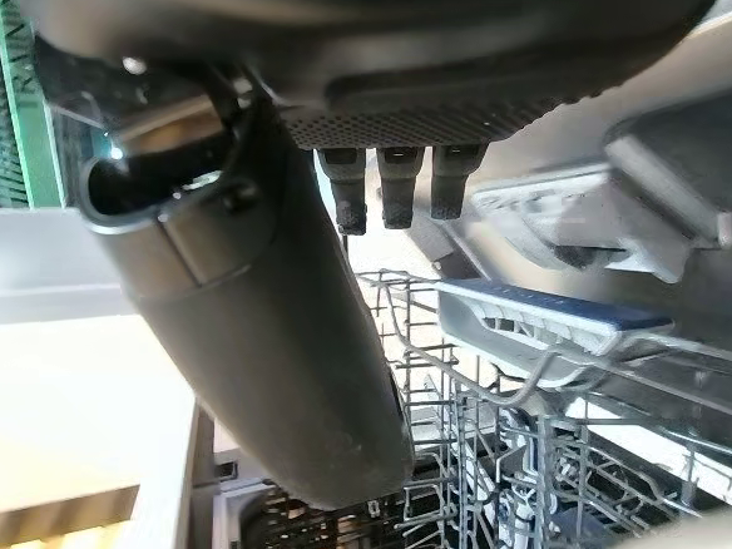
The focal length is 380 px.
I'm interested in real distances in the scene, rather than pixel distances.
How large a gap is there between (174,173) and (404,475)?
8.8 cm

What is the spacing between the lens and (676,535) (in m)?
0.112

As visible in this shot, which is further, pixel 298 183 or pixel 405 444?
pixel 405 444

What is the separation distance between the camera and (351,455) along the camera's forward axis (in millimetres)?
81

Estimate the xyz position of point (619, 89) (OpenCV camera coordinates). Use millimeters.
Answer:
(143, -104, 221)

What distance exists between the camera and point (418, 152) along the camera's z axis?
0.455 ft

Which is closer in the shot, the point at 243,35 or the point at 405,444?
the point at 243,35

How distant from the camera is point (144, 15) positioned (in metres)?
0.044

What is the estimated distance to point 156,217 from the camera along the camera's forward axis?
0.053 metres

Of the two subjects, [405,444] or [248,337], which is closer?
[248,337]

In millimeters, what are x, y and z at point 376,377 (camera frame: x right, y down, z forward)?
(2, 23, 83)

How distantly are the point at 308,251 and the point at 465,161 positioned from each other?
8.8cm

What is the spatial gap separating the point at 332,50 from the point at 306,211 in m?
0.024

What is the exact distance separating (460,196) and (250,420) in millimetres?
120

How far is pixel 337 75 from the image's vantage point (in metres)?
0.056

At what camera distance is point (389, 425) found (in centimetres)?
8.8

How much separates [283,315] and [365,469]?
47 millimetres

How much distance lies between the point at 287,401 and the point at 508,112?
0.225 ft

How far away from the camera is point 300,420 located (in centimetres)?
7.1

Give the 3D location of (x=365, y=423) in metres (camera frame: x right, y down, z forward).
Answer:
(0.000, 0.032, 0.081)

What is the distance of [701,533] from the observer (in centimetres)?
10.6
